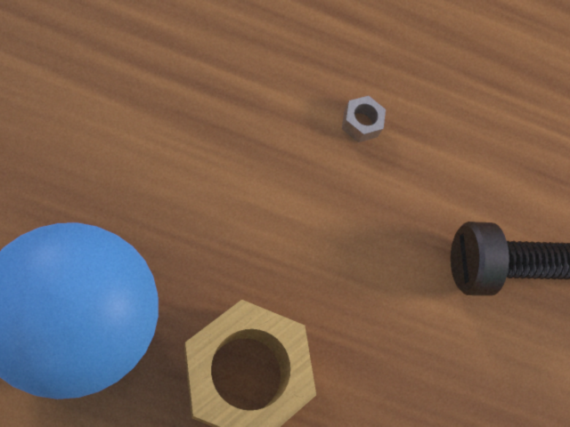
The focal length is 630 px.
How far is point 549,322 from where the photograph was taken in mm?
201

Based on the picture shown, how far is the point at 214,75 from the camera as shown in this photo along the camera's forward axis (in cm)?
21.2

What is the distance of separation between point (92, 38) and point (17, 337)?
0.11 metres

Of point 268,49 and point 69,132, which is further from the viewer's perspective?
point 268,49

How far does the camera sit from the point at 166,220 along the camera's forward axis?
0.19 meters

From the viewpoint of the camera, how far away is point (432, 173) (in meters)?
0.21

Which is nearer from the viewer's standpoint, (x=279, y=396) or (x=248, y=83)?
(x=279, y=396)

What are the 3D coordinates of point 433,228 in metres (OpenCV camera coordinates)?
(0.049, 0.005, 0.206)

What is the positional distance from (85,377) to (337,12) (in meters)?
0.15

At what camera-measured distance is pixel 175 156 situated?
200mm

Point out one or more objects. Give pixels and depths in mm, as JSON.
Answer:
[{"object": "ball", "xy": [65, 310], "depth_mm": 138}, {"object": "bolt", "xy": [496, 260], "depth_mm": 181}, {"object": "nut", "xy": [370, 112], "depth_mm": 213}]

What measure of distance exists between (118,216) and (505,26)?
162 mm

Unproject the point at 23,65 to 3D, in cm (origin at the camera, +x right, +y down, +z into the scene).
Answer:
(-8.2, -4.7, 20.2)

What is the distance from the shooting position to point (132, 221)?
0.19 meters

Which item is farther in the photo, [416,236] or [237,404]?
[416,236]

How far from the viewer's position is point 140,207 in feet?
0.63

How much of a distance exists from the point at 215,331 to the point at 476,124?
4.79 inches

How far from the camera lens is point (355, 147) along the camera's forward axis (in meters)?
0.21
